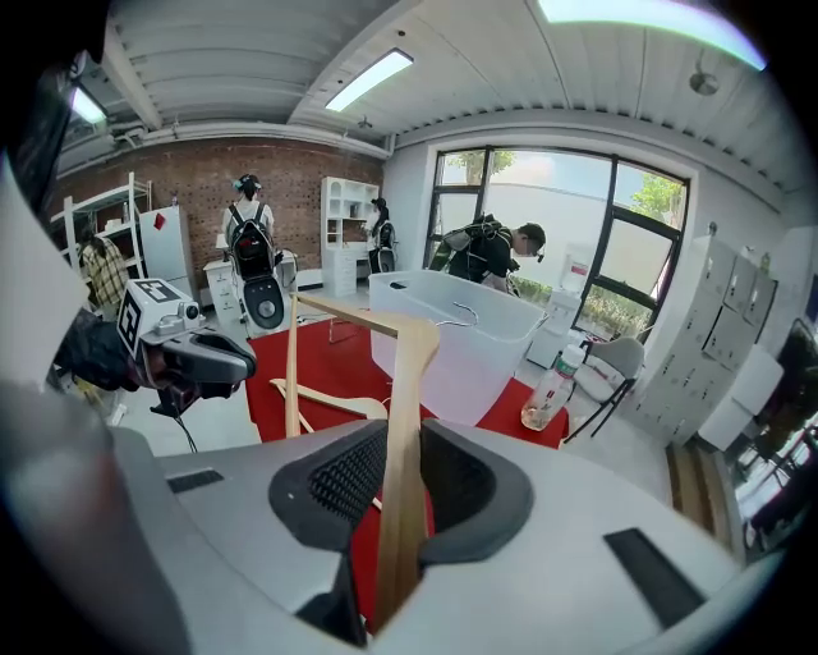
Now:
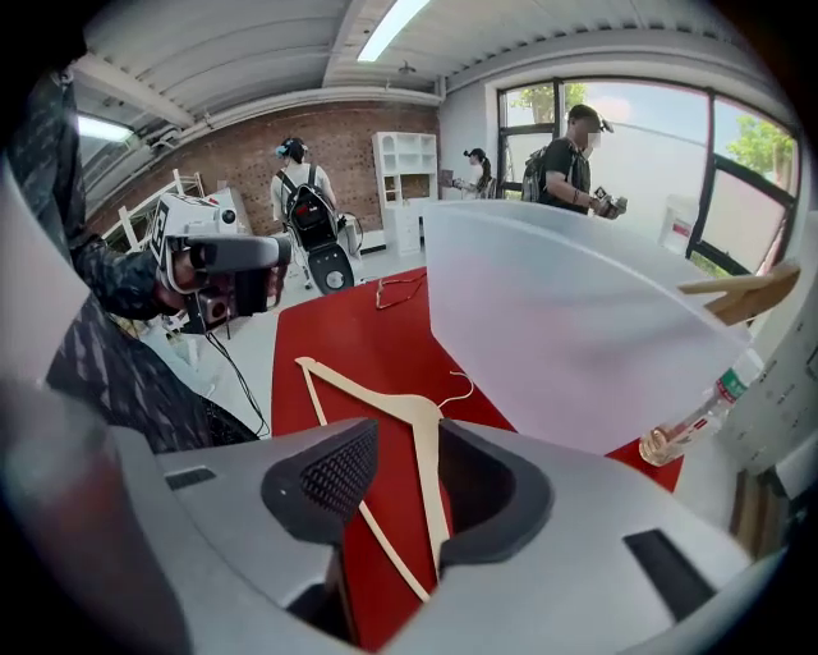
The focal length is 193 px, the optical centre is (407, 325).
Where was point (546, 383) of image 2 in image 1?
[436, 375]
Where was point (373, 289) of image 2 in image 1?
[326, 327]
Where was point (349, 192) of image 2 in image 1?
[292, 229]
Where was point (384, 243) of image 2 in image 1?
[321, 282]
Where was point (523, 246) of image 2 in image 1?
[418, 311]
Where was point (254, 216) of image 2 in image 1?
[196, 240]
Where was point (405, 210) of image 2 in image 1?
[344, 252]
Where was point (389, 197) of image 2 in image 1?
[330, 239]
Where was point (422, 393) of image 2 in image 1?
[369, 397]
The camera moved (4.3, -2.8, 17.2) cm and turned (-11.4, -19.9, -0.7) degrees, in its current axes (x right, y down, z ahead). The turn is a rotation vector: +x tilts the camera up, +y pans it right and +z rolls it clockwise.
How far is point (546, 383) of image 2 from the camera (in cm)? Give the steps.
In image 1: (436, 375)
Lens distortion: too large to triangulate
Depth by eye ≈ 15.6 cm
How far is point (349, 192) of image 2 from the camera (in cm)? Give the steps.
In image 1: (292, 229)
Lens distortion: too large to triangulate
Depth by eye ≈ 280.8 cm
